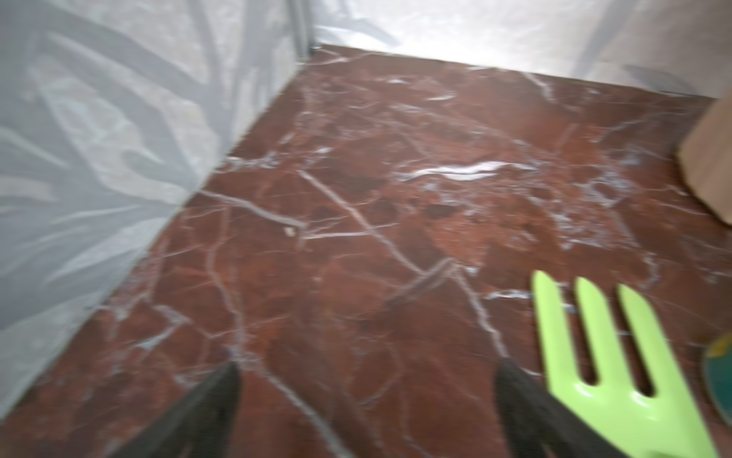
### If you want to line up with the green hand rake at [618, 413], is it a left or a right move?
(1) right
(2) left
1

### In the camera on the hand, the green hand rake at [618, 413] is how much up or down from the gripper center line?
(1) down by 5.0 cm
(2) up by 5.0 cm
1

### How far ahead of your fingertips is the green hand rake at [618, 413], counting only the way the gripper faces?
1.4 cm

